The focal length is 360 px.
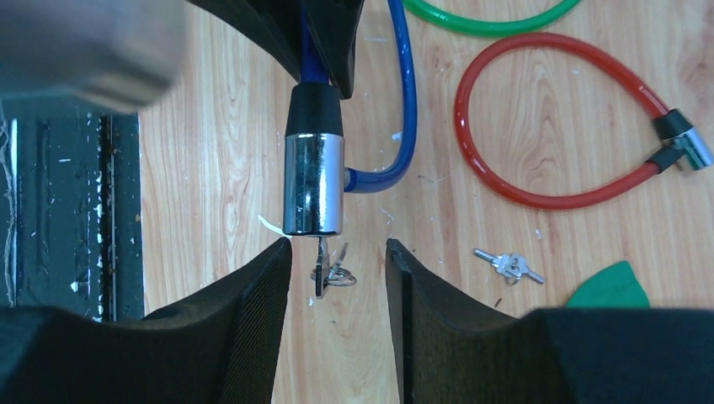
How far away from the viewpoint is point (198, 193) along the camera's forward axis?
0.31m

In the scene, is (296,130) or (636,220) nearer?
(296,130)

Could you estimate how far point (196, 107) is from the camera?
31.5 centimetres

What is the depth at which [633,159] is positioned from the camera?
0.35 m

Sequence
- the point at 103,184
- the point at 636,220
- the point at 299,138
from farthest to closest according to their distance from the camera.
1. the point at 636,220
2. the point at 103,184
3. the point at 299,138

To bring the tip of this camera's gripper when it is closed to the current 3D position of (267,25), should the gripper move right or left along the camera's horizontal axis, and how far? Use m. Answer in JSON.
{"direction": "left", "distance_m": 0.023}

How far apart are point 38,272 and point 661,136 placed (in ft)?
1.89

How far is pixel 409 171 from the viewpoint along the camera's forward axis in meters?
0.33

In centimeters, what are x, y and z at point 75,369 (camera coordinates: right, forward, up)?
(-2.8, 3.6, -1.7)

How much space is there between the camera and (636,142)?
355 mm

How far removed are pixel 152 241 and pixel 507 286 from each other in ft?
1.03

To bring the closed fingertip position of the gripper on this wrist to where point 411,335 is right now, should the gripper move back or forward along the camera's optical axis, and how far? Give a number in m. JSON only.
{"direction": "back", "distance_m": 0.071}

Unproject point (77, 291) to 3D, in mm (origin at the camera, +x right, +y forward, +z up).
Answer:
(-226, 294, -75)

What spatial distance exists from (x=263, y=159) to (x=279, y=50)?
0.19m

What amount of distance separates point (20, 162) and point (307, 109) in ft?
0.98

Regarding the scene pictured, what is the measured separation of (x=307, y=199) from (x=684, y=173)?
41.3 centimetres

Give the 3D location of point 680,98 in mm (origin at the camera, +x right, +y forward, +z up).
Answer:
(332, 364, 102)

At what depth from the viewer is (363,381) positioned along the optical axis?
311 mm

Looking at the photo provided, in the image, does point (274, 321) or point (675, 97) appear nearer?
point (274, 321)

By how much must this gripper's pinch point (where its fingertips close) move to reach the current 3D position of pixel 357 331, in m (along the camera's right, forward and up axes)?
(0.009, 0.164, -0.094)

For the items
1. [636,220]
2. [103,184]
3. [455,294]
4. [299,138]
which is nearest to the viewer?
[455,294]

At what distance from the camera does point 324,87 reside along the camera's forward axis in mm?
143

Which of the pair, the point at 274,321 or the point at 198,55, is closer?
the point at 274,321

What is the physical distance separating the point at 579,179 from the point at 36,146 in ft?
1.59

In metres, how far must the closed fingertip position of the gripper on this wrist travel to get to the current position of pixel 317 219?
0.02

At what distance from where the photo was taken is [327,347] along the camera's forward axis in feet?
1.02

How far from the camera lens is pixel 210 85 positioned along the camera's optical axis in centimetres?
31.8
